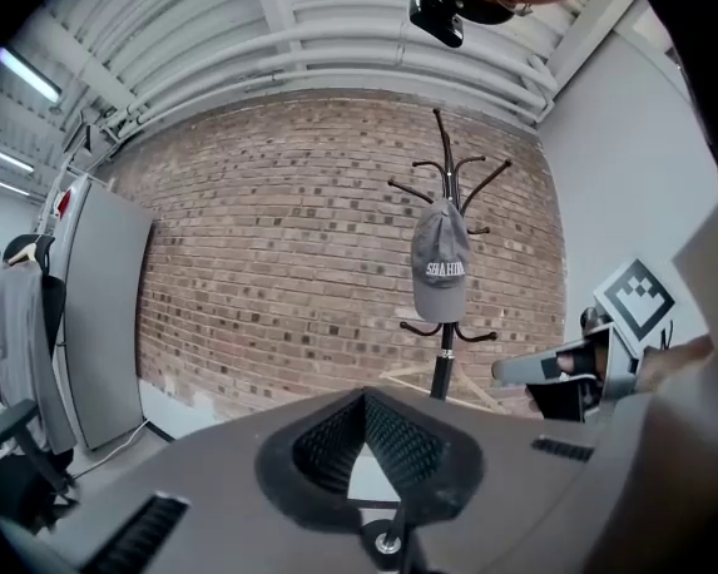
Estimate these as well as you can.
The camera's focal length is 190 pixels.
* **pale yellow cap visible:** No.
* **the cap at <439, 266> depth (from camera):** 0.388 m.
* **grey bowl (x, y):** No grey bowl in this image.
